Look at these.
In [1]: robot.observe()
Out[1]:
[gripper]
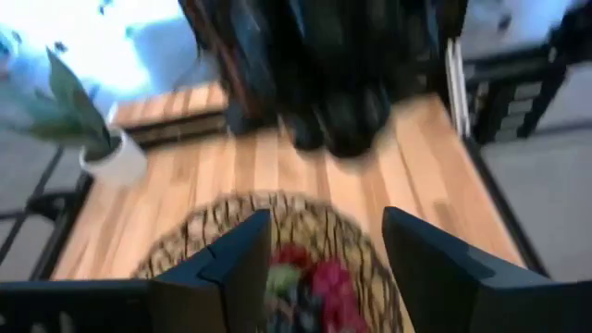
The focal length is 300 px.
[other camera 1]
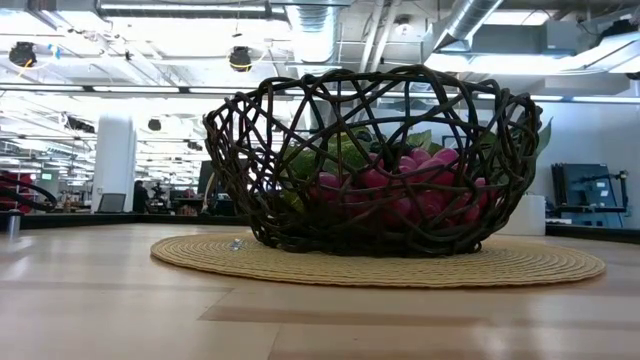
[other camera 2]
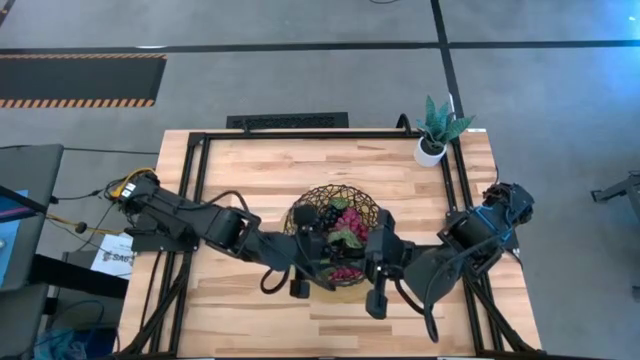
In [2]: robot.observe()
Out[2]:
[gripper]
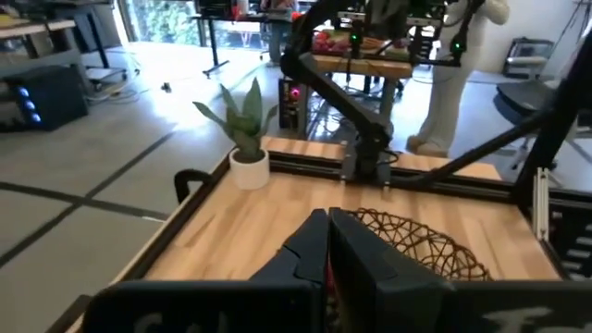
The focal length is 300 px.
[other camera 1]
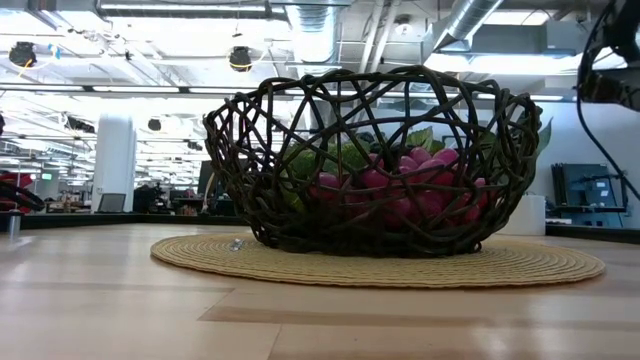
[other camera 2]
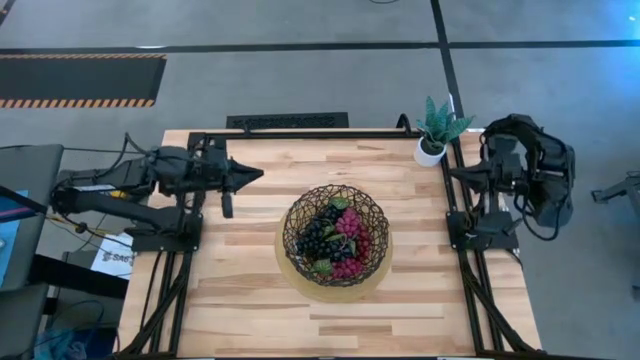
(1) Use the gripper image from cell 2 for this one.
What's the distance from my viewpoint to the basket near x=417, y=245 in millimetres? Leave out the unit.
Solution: 501
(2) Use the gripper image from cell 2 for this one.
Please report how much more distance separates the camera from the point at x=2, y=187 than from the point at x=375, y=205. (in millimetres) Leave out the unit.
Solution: 1434
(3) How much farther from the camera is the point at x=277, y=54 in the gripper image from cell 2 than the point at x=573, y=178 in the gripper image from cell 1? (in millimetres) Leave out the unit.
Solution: 3425
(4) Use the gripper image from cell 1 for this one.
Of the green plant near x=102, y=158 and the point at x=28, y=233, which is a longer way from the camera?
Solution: point at x=28, y=233
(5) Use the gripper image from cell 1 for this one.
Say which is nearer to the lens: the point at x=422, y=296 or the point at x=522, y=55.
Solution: point at x=422, y=296
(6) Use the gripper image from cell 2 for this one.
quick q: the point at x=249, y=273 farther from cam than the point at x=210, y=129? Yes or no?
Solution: No.
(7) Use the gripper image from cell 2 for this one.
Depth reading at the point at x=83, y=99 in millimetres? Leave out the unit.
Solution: 3142
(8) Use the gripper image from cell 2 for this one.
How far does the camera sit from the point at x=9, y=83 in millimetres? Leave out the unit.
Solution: 2669
